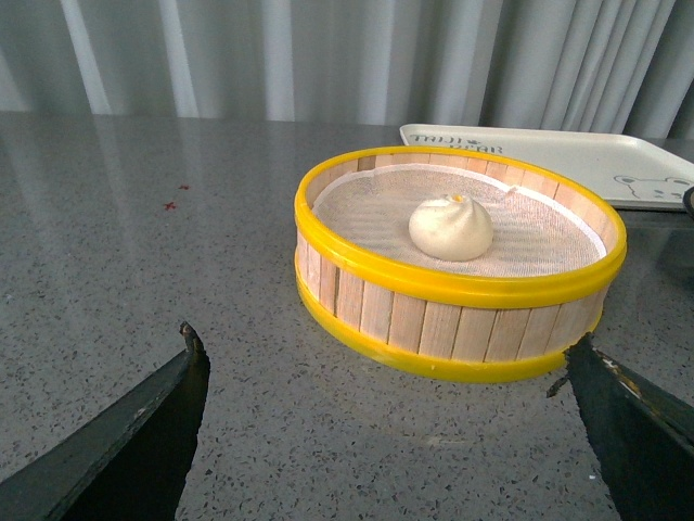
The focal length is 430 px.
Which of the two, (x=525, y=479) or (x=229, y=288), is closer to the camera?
(x=525, y=479)

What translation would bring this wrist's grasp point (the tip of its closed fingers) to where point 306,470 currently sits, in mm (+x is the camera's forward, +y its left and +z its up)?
(88, 27, -68)

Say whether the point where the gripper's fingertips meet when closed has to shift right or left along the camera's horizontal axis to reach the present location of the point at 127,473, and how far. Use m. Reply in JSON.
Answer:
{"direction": "left", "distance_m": 0.044}

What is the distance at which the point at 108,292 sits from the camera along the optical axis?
11.66 inches

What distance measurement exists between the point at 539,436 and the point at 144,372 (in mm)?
207

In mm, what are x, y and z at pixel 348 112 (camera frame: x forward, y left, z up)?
(724, -4, 259)

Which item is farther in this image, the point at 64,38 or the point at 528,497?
the point at 64,38

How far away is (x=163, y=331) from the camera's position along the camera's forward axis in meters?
0.265

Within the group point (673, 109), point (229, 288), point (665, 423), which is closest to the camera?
point (665, 423)

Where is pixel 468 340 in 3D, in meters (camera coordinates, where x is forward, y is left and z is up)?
(0.223, -0.063, -0.038)

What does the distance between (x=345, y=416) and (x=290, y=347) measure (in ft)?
0.193

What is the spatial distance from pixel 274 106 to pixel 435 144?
0.267 m

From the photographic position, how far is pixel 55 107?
2.359 ft

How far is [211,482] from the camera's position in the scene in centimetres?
18.3

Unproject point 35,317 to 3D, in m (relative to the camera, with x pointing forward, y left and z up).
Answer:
(0.270, 0.196, -0.032)

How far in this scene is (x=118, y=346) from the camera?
9.87 inches

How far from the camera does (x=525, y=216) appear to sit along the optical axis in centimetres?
35.6

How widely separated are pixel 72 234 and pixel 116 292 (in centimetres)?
10.9

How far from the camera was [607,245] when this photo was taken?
0.882ft

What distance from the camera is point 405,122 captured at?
72.7 centimetres

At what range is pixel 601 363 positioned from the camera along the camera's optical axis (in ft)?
0.291

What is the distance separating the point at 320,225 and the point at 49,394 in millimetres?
166

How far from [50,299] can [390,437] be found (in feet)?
0.793

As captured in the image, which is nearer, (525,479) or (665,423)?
(665,423)

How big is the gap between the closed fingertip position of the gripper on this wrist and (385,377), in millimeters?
144

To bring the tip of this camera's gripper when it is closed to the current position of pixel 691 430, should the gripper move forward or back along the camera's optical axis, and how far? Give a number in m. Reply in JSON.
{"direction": "back", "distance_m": 0.032}

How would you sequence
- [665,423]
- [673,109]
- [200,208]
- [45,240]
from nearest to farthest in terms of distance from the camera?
[665,423] → [45,240] → [200,208] → [673,109]
